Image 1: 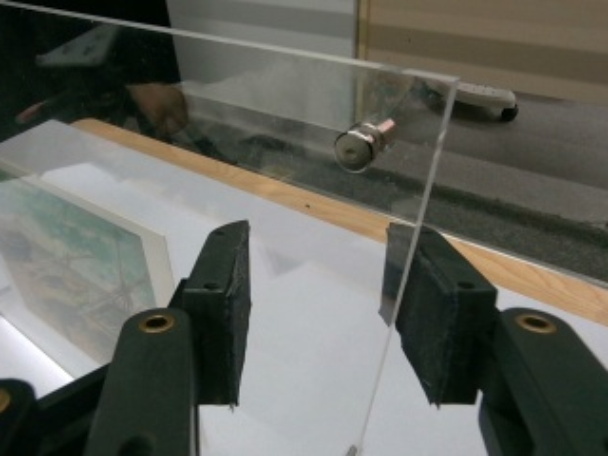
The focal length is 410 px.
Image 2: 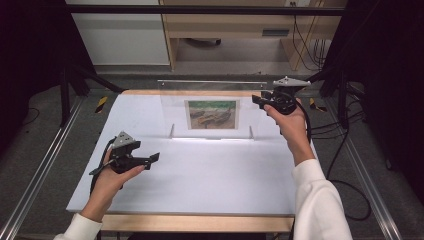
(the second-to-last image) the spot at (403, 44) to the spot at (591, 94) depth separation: 17 cm
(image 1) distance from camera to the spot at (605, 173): 139 cm
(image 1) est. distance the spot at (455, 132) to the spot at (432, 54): 46 cm
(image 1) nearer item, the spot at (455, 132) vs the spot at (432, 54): the spot at (432, 54)
